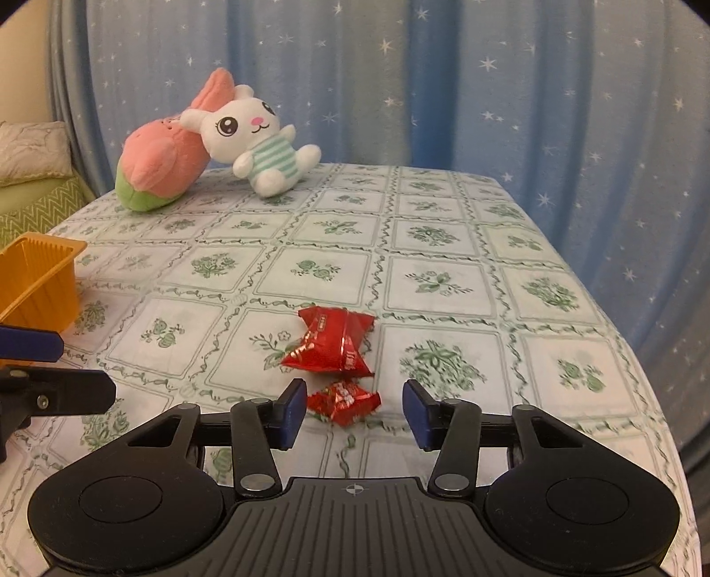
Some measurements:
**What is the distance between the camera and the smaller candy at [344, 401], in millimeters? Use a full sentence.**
The image puts the smaller candy at [344, 401] at a depth of 160 millimeters.

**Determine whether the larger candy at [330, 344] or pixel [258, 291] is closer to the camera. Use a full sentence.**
Of the larger candy at [330, 344] and pixel [258, 291], the one in front from the camera's view is the larger candy at [330, 344].

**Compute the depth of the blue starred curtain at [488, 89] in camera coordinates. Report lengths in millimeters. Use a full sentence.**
As far as I can tell, the blue starred curtain at [488, 89] is 476 millimeters from the camera.

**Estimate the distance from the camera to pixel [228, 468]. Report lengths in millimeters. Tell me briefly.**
In camera coordinates, pixel [228, 468] has a depth of 140 millimeters.

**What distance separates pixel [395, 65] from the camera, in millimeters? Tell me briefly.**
In camera coordinates, pixel [395, 65] has a depth of 446 millimeters.

